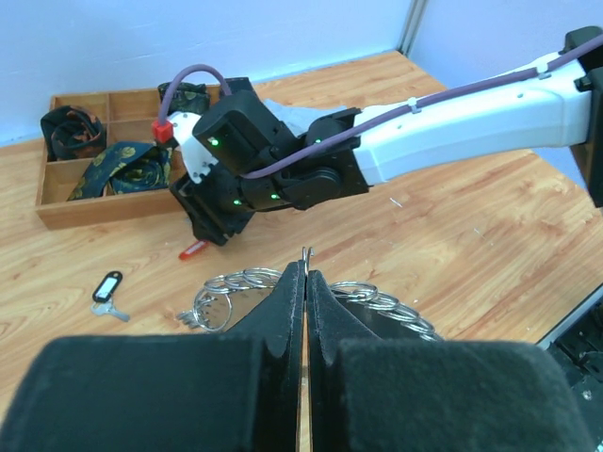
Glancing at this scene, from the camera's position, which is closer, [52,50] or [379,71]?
[52,50]

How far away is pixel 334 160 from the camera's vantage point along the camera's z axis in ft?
1.119

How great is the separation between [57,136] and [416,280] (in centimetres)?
57.8

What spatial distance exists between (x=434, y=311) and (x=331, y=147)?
30.6cm

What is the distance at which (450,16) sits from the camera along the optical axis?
87.7 cm

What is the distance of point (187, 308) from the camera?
1.563 ft

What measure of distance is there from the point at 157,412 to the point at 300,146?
1.223 ft

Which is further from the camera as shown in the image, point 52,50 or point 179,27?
point 179,27

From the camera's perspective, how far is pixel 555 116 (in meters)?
0.273

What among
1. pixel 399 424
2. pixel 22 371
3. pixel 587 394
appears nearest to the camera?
pixel 399 424

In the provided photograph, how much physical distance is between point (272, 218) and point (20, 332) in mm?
352

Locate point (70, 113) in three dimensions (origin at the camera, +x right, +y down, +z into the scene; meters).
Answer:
(-0.360, -0.176, 0.552)

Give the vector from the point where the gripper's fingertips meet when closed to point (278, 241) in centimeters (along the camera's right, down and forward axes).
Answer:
(-4.3, 0.0, 40.9)

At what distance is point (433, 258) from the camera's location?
1.884ft

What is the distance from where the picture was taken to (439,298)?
53.2 centimetres

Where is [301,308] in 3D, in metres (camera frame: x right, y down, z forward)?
(-0.001, 0.021, 0.100)

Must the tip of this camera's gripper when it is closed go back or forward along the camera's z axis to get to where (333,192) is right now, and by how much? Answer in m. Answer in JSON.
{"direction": "forward", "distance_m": 0.201}

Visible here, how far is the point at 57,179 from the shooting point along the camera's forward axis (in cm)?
54.7

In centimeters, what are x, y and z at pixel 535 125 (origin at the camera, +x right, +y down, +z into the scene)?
(17.7, -8.1, 28.3)

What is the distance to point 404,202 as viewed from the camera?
25.15 inches

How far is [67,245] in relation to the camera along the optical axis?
50.9 cm

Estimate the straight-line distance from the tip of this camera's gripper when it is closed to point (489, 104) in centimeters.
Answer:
22.9

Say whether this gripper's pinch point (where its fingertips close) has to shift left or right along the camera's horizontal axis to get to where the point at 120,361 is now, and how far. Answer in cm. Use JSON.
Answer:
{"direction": "left", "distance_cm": 1.6}

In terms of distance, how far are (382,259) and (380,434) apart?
54.3cm

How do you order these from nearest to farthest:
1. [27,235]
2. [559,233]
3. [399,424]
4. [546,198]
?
[399,424]
[27,235]
[559,233]
[546,198]

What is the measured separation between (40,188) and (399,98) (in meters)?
0.714

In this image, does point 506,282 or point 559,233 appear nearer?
point 506,282
